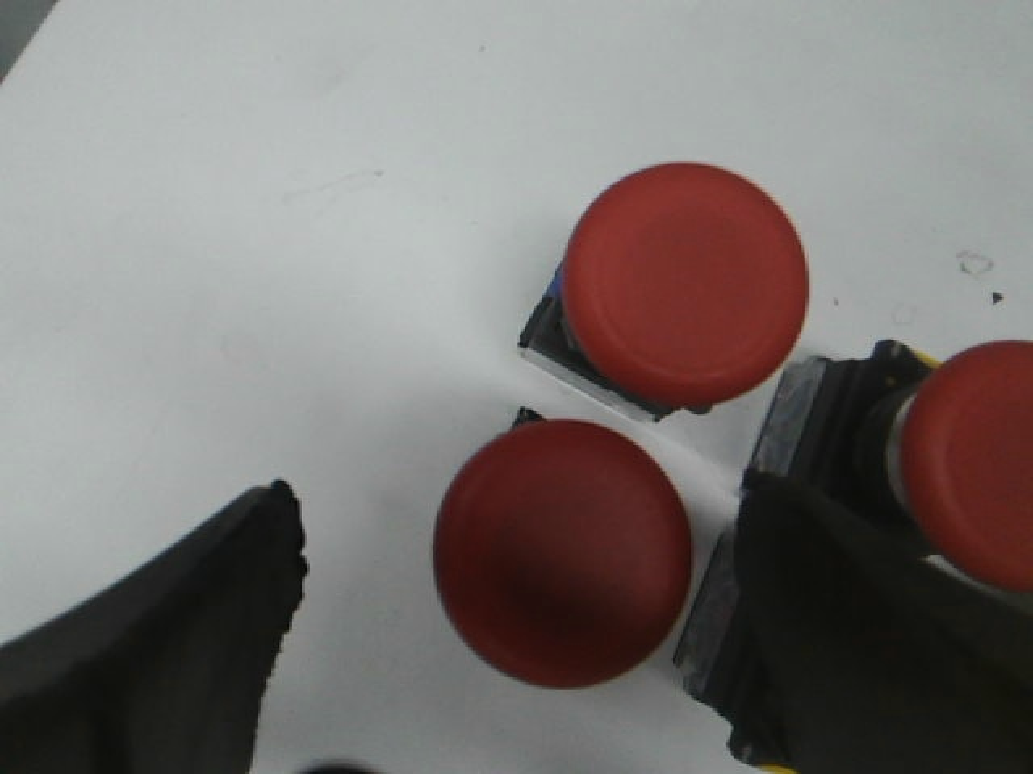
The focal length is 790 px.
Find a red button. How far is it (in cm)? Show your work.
Location: (565, 547)
Opposite edges: (562, 421), (562, 686)
Size in the image = 686 - 421 = 265 px
Real size ≈ 3.8 cm
Depth = focal length * real size / size in the image = 790 * 3.8 / 265 = 11.3 cm
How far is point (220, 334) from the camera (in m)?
0.190
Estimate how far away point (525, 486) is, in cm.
11.6
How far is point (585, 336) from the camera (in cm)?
12.2
